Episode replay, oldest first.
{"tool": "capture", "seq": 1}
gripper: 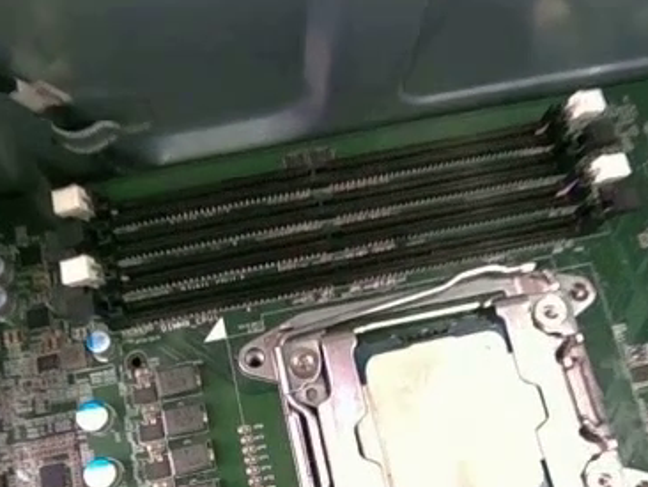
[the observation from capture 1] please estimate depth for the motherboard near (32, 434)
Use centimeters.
~18.3 cm
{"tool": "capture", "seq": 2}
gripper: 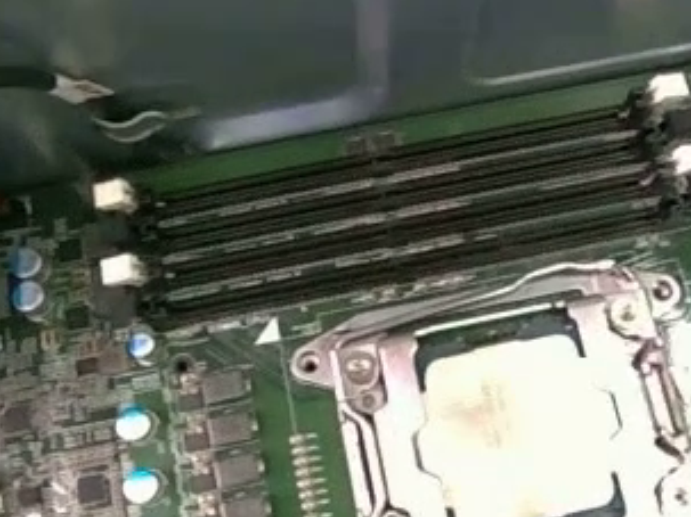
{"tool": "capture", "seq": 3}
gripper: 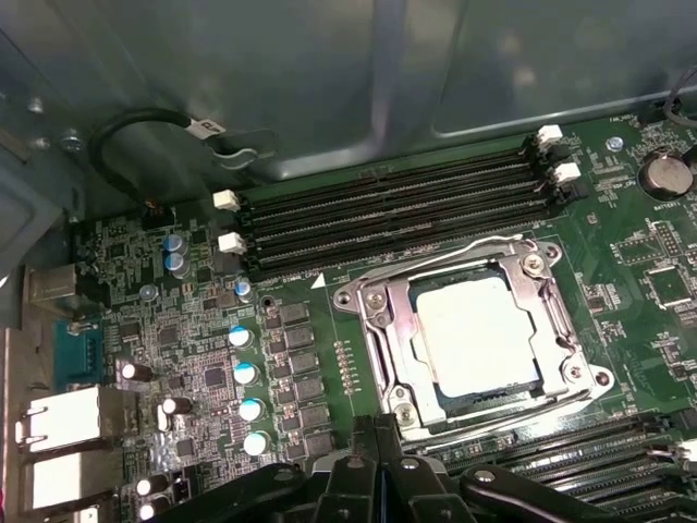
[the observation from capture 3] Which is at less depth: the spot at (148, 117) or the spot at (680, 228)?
the spot at (148, 117)
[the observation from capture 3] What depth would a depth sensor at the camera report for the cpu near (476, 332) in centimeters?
~17.4 cm
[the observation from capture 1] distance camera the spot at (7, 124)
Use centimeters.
~17.7 cm
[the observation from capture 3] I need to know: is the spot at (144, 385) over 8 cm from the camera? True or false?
true
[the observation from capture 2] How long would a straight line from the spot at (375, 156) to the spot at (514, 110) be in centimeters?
~4.2 cm
